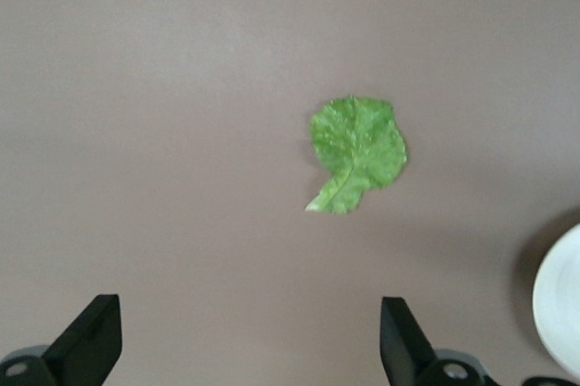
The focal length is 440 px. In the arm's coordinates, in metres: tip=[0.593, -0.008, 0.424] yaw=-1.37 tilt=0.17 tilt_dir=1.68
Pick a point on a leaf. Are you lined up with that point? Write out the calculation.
Leaf: pixel (359, 145)
Spot straight below the gripper: (324, 178)
Error right in the image ~ 0.046 m
Error up in the image ~ 0.045 m
Image right, in the arm's axes = (cos(yaw), sin(yaw)) = (cos(-1.37), sin(-1.37)) = (0.199, -0.980)
Image up, in the arm's axes = (-sin(yaw), cos(yaw)) = (0.980, 0.199)
Move = error right * image right + error up * image up = 0.046 * (0.199, -0.980) + 0.045 * (0.980, 0.199) = (0.053, -0.036) m
New position = tip + move = (0.593, -0.008) + (0.053, -0.036) = (0.646, -0.044) m
Distance to move = sqrt(0.053**2 + (-0.036)**2) = 0.064 m
Lined up (within 0.02 m)? 0.064 >= 0.02, so no
